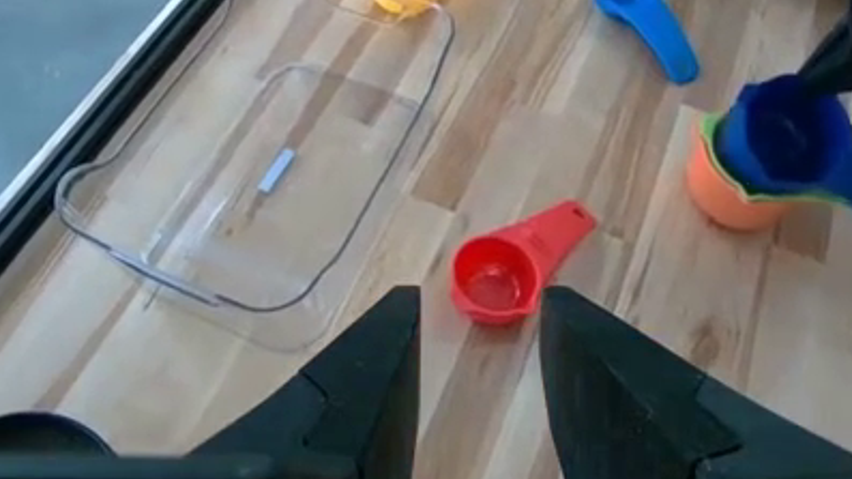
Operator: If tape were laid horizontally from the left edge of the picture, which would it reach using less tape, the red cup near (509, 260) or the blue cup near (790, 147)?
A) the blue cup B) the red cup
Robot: B)
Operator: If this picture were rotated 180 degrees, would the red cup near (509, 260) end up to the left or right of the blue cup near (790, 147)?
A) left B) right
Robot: B)
